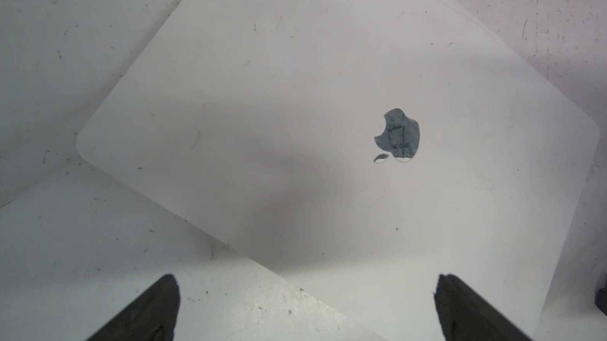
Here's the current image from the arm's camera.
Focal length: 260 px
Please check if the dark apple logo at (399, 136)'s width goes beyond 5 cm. no
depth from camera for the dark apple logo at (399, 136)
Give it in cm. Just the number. 16.9
